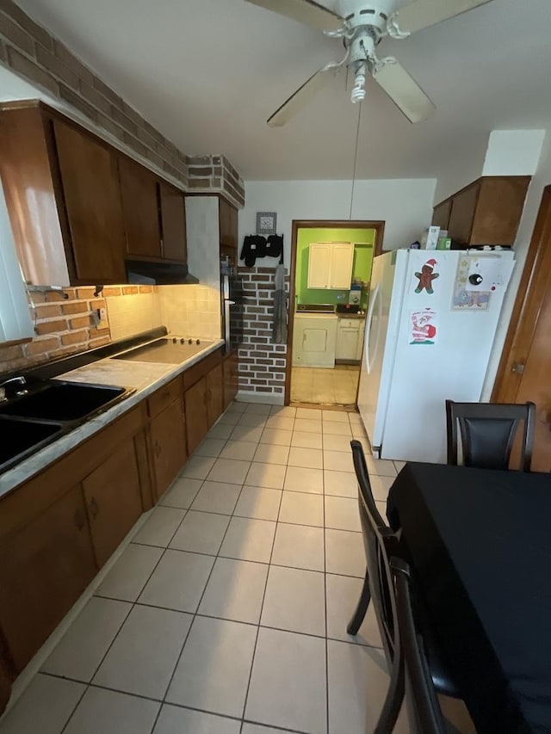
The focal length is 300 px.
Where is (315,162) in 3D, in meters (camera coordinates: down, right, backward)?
(-1.70, 0.33, -2.52)

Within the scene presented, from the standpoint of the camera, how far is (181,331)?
9.60 feet

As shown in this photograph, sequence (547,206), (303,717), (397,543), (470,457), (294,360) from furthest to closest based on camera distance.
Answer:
(294,360), (547,206), (470,457), (303,717), (397,543)

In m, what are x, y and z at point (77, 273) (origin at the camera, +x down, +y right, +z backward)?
(-0.47, -0.99, -1.52)

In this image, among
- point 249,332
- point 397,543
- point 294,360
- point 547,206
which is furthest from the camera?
point 294,360

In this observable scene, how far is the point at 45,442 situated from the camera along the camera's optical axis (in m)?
1.11

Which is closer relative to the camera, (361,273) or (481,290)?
(481,290)

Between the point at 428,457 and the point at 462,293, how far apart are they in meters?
1.32

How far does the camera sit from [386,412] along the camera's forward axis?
8.16ft

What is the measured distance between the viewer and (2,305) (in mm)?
1418

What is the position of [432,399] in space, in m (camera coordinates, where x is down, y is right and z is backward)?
(0.26, 1.23, -2.38)

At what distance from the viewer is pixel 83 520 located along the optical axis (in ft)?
4.27

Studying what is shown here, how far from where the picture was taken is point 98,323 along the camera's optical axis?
6.88 ft

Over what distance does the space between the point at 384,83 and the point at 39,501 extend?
1932mm

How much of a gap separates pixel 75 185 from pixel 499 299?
264 centimetres

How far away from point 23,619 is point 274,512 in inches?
49.8

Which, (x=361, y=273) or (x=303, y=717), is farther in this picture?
(x=361, y=273)

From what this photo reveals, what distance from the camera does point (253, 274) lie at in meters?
3.22

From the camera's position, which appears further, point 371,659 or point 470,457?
point 470,457

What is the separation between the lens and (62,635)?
4.25 ft

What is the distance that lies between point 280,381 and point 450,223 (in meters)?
2.19

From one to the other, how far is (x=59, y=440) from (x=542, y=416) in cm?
271

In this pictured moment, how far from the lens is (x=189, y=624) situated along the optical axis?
1344 mm
